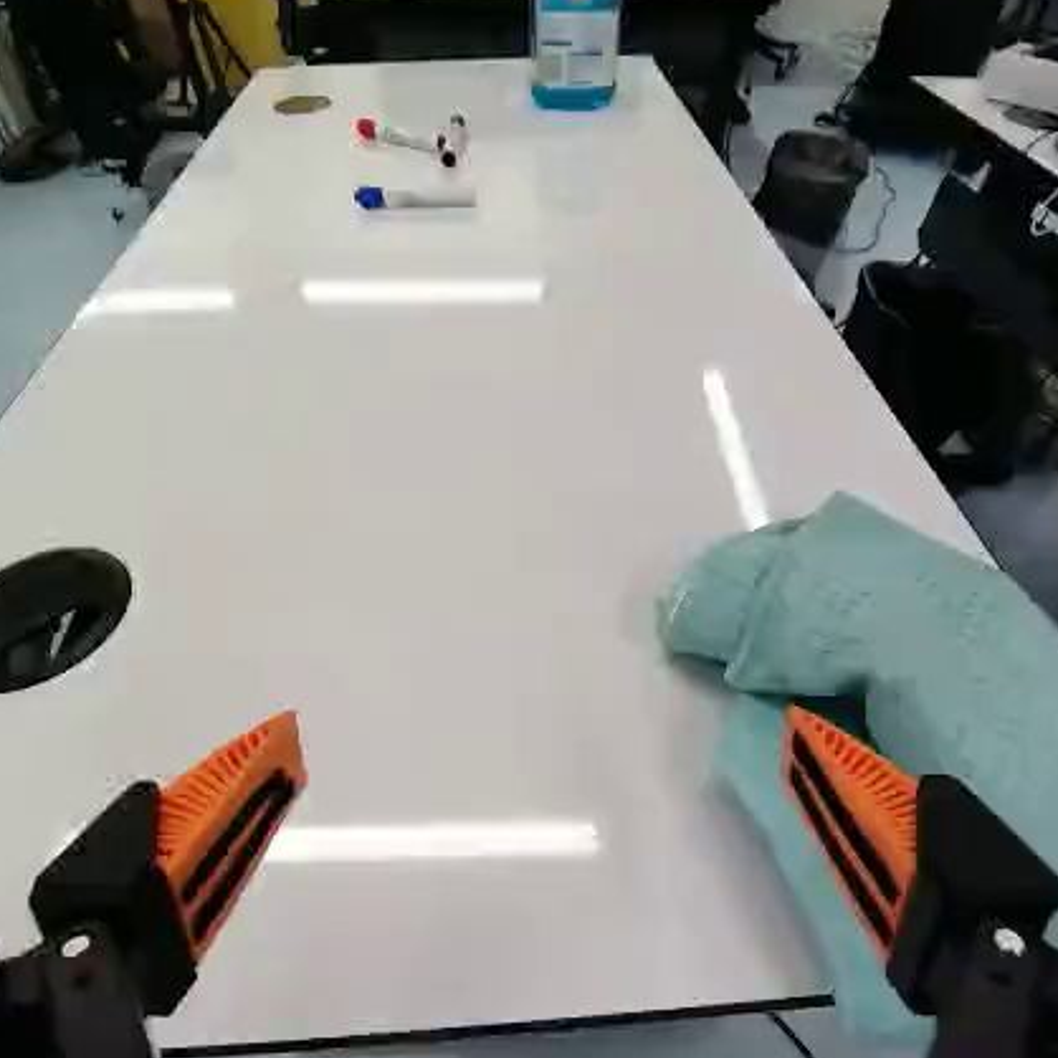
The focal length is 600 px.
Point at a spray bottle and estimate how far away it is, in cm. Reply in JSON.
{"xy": [575, 41], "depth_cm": 71.5}
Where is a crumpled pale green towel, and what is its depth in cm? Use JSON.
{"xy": [945, 689], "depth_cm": 22.0}
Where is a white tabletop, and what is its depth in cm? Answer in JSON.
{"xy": [408, 469], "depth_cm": 36.9}
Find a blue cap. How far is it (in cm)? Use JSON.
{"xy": [370, 196], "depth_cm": 59.6}
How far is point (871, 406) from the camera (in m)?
0.404
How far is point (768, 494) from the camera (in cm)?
35.2
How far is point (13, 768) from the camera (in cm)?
25.7
